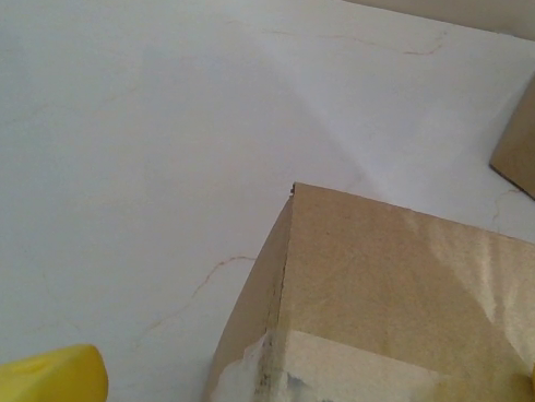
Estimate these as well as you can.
[request] Looking at the image, is the box near 387,331 situated on the gripper's left or right?
[reply] right
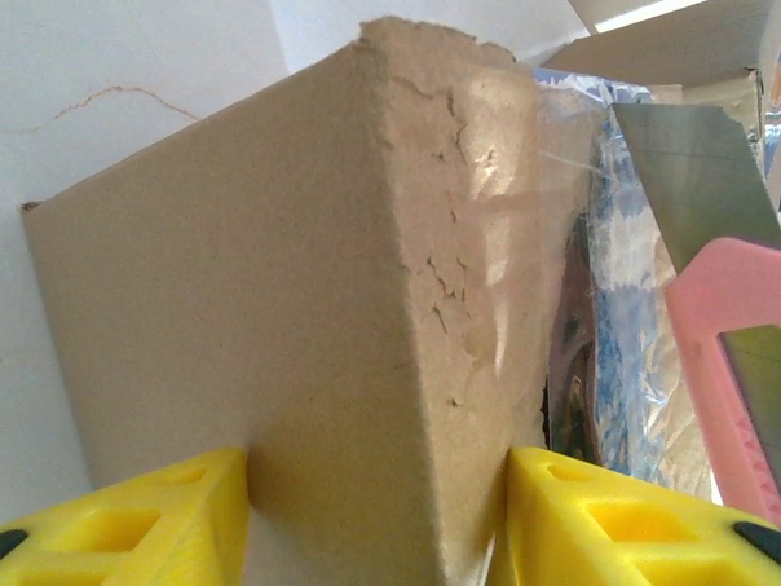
[request] Looking at the image, is the cardboard near 303,282 situated on the gripper's left or right?
[reply] left
